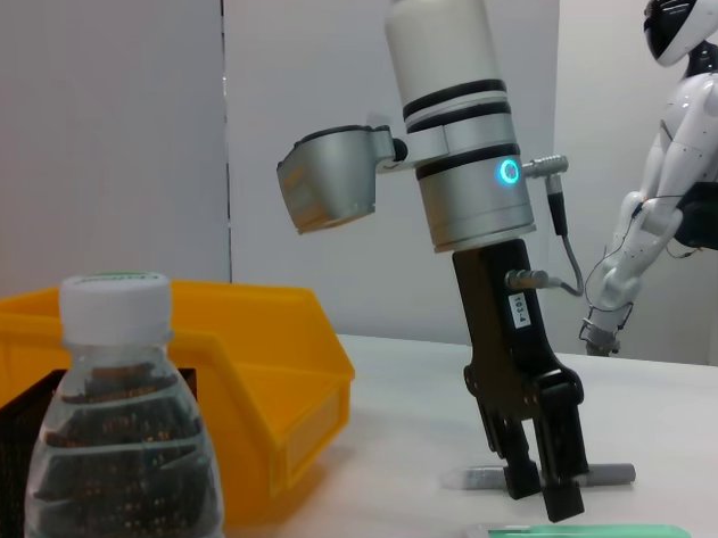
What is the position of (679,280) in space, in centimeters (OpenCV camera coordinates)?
(109.0, 3.9, 239.3)

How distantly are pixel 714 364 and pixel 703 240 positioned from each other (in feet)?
1.286

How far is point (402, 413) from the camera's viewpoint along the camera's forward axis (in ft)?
1.947

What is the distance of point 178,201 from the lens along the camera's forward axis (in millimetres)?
795

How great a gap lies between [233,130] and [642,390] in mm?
567

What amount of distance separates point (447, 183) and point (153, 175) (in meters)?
0.457

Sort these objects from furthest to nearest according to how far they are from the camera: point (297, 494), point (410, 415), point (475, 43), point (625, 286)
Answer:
point (625, 286) → point (410, 415) → point (297, 494) → point (475, 43)

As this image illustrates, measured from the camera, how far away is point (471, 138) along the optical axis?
372 millimetres

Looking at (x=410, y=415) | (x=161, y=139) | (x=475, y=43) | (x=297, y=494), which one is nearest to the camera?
(x=475, y=43)

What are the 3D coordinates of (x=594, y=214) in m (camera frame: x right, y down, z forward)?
(0.825, -0.192, 2.459)

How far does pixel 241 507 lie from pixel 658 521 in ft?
0.810

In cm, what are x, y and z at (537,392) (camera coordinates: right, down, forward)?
(9.2, 6.4, 36.1)

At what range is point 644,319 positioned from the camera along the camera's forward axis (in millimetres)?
2458

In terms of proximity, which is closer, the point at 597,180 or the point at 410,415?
the point at 410,415

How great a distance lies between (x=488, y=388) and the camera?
40.8 centimetres

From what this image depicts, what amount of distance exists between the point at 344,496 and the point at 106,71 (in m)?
0.463

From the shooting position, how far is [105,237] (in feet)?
2.201

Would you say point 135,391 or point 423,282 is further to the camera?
point 423,282

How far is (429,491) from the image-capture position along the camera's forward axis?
17.90 inches

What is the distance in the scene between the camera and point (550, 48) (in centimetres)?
78.5

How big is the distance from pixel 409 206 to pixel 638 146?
5.943ft

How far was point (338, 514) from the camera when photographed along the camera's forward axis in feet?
1.392

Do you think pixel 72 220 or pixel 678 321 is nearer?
pixel 72 220
